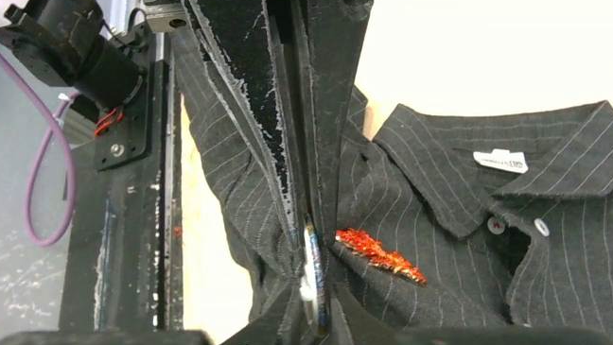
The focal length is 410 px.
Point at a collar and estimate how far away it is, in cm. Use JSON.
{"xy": [583, 139], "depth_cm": 24.8}
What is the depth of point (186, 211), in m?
0.38
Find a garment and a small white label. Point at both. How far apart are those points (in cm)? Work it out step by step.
Garment: pixel (590, 258), depth ~ 24.3 cm
Small white label: pixel (507, 161), depth ~ 26.9 cm
Offset across the image ~ 7.1 cm
Depth offset = 26.9 - 24.3 = 2.6 cm
Straight-line distance = sqrt(offset across the image**2 + depth offset**2) = sqrt(7.1**2 + 2.6**2) = 7.6 cm
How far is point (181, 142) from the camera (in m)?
0.42
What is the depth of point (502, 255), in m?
0.25
